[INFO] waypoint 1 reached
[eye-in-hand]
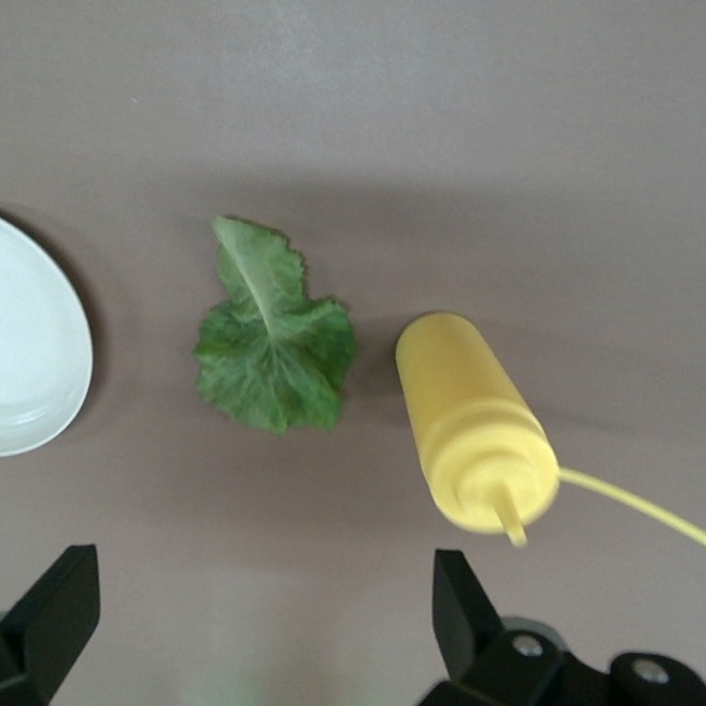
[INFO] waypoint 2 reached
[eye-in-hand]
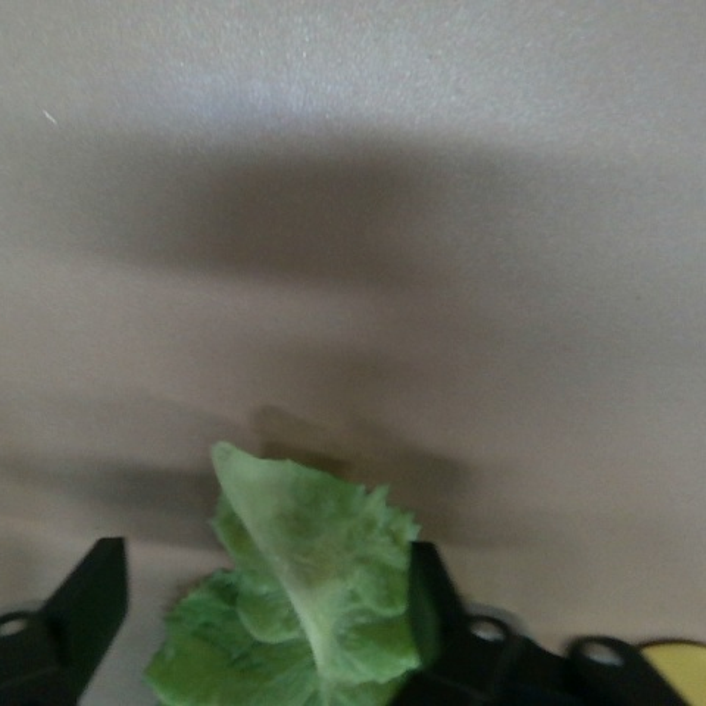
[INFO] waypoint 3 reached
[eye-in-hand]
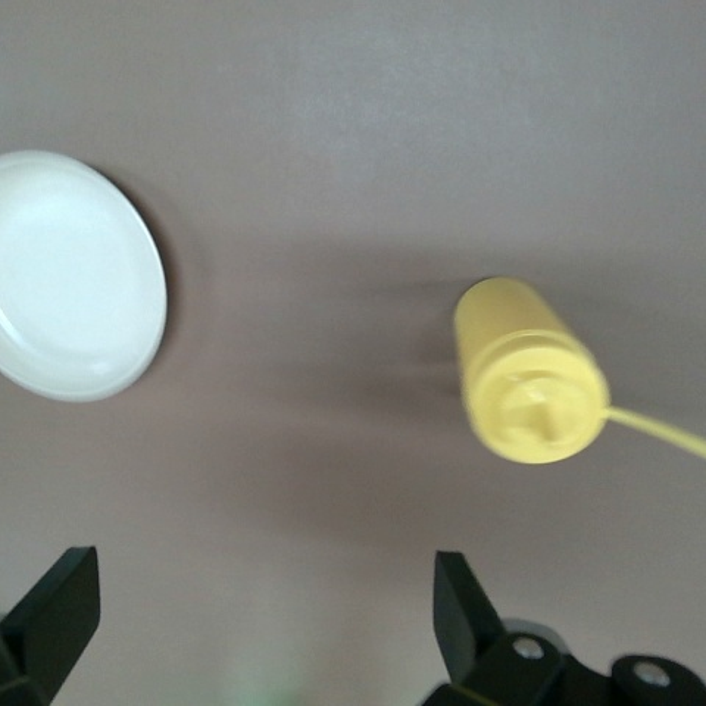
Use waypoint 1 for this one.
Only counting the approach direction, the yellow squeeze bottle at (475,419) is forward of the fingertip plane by 109 mm.
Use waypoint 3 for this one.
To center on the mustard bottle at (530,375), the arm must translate right.
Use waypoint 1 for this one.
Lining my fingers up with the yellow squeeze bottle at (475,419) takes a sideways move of 91 mm right.
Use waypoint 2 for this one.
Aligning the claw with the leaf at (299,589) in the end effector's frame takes 8 mm right and 7 mm down.
